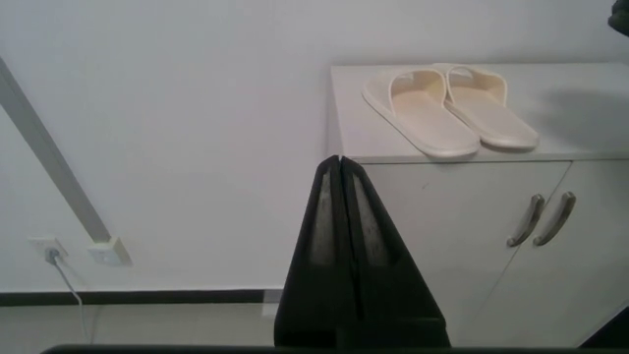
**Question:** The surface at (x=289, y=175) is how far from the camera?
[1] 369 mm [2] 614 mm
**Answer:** [2] 614 mm

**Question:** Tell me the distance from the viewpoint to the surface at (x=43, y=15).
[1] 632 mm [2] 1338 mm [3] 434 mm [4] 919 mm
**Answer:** [3] 434 mm

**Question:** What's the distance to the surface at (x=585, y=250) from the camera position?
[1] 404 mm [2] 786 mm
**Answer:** [1] 404 mm

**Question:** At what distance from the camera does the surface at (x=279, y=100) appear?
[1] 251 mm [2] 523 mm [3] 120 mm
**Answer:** [2] 523 mm

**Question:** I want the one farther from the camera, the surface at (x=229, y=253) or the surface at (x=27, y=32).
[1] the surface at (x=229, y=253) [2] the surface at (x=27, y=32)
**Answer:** [1] the surface at (x=229, y=253)

